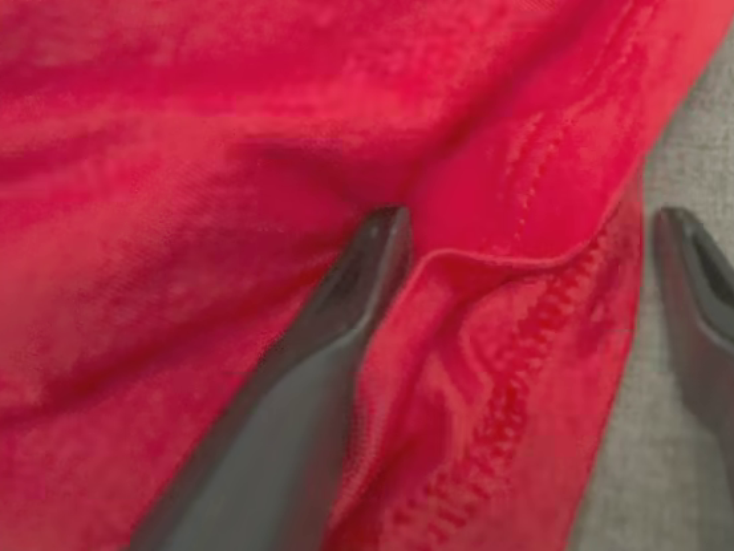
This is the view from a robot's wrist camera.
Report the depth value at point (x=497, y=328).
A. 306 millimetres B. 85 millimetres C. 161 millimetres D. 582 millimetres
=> B. 85 millimetres
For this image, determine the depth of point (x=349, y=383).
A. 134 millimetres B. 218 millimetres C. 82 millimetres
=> C. 82 millimetres
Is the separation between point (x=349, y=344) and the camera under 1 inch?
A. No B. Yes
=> A. No
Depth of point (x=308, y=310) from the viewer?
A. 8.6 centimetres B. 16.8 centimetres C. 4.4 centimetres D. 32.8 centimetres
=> A. 8.6 centimetres
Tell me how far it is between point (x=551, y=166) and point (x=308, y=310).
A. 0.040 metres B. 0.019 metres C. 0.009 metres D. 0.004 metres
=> A. 0.040 metres
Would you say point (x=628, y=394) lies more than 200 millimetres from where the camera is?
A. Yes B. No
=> B. No
